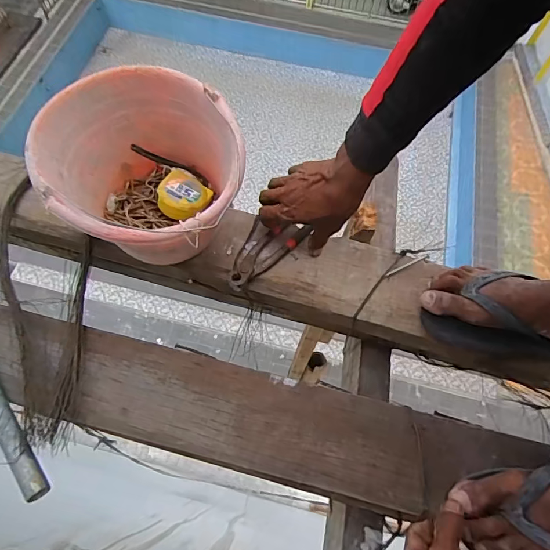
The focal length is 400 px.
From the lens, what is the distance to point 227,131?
46.2cm

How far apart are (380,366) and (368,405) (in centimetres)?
14.9

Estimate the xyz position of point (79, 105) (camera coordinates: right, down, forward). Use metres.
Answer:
(-0.242, -0.210, 0.501)

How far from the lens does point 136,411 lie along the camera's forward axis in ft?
1.596

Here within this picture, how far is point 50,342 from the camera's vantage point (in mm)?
521

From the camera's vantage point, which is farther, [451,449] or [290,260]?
[290,260]

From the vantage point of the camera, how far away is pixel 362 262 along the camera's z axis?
569mm

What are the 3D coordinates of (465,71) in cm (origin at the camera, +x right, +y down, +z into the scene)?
(16.4, -17.5, 34.7)

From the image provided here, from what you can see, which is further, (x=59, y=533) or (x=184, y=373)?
(x=59, y=533)

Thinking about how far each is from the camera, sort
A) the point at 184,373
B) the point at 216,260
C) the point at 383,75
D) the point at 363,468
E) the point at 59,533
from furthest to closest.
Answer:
the point at 59,533, the point at 216,260, the point at 184,373, the point at 363,468, the point at 383,75

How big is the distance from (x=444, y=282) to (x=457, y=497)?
0.802ft

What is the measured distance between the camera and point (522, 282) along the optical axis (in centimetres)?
49.3

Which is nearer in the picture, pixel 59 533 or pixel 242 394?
pixel 242 394

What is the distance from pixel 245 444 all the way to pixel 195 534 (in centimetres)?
105.7

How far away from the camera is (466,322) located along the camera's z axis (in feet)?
1.641

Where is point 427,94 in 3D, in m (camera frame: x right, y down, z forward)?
(0.138, -0.163, 0.366)

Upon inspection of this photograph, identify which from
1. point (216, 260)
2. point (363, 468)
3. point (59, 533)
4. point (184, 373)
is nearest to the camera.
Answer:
point (363, 468)

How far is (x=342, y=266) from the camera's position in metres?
0.565

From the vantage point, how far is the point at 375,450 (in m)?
0.468

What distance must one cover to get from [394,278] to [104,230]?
37.3 centimetres

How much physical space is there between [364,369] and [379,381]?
0.029 meters

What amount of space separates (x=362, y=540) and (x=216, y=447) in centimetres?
23.8

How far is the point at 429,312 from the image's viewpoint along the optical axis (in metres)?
0.508
